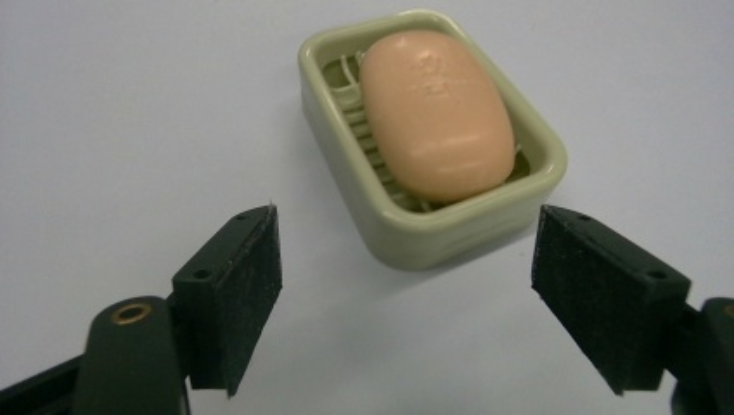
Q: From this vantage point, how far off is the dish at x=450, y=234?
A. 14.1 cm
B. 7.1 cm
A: A
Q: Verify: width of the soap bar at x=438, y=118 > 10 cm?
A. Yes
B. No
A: B
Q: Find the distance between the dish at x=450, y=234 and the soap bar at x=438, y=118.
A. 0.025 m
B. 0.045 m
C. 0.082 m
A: B
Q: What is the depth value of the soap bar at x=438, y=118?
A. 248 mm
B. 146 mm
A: B
